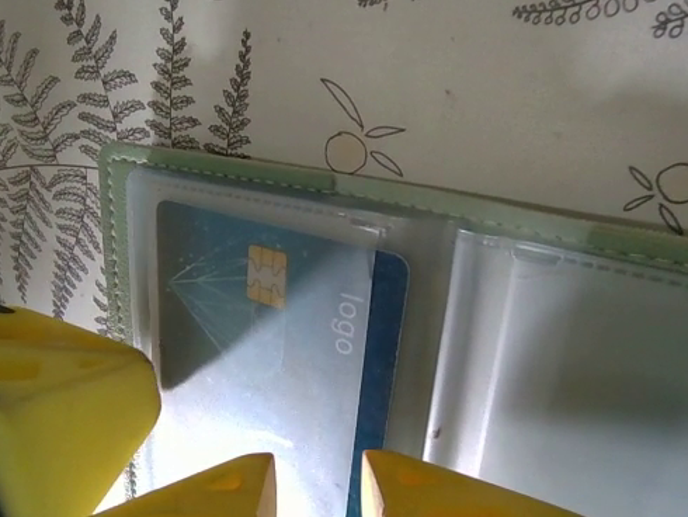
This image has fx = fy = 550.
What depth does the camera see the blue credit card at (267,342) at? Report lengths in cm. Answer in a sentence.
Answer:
The depth at the blue credit card at (267,342) is 11.0 centimetres.
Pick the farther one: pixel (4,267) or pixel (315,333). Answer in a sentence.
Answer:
As for pixel (4,267) and pixel (315,333), the farther away is pixel (4,267).
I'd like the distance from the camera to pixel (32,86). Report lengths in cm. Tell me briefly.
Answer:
From the lens, pixel (32,86) is about 13.9 centimetres away.
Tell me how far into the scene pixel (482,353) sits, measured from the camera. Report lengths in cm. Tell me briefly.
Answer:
The depth of pixel (482,353) is 9.3 centimetres.
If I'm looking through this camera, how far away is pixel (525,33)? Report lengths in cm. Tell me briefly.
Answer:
Pixel (525,33) sits 8.2 centimetres from the camera.
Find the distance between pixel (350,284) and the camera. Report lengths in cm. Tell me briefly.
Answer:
Pixel (350,284) is at a depth of 9.9 centimetres.
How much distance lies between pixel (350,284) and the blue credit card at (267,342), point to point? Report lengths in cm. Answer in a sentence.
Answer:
The segment joining pixel (350,284) and the blue credit card at (267,342) has a length of 2.4 centimetres.
